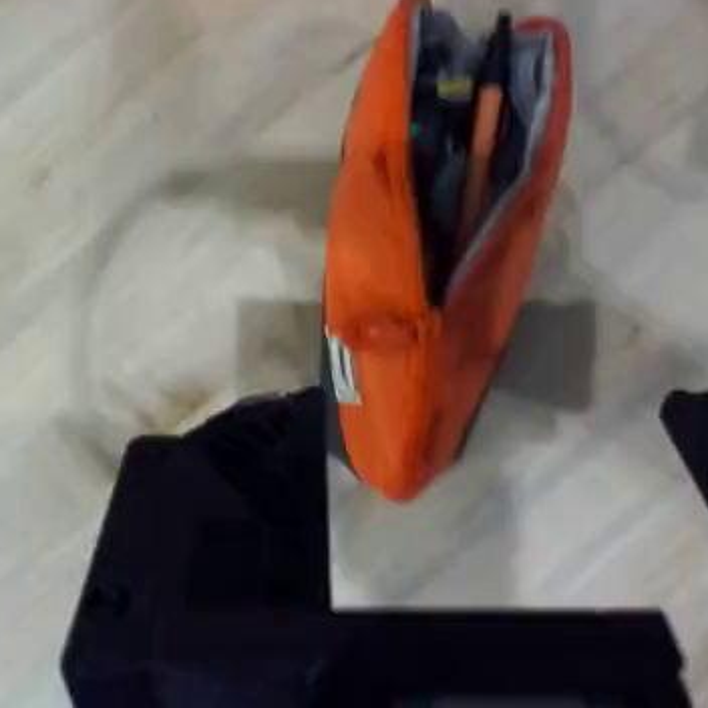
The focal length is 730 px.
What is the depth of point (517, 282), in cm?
33.8
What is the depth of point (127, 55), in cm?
37.4
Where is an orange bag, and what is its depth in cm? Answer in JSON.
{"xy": [429, 286], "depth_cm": 29.8}
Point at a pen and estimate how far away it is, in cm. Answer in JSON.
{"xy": [485, 133], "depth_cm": 33.6}
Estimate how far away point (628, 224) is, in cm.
39.1
